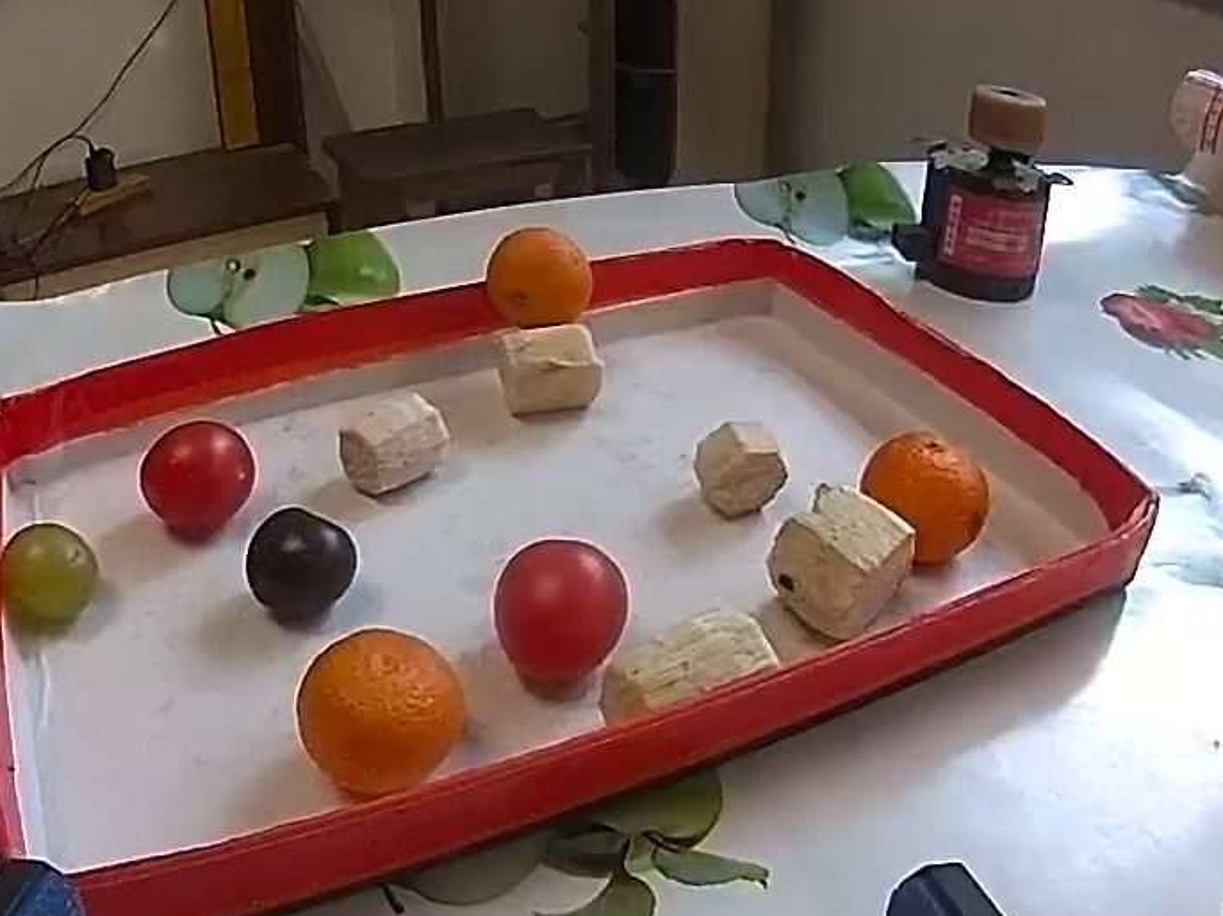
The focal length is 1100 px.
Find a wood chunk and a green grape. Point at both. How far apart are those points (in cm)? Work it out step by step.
Wood chunk: pixel (840, 560), depth ≈ 24.9 cm
Green grape: pixel (49, 560), depth ≈ 27.5 cm
Gap in the image plane ≈ 19.8 cm
Depth gap = 27.5 - 24.9 = 2.6 cm
Total distance = √(gap in the image plane² + depth gap²) = √(19.8² + 2.6²) = 20.0 cm
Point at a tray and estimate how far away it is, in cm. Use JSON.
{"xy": [147, 761], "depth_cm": 24.4}
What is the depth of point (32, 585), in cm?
27.3
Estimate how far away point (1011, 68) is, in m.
1.536
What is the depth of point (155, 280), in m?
0.424
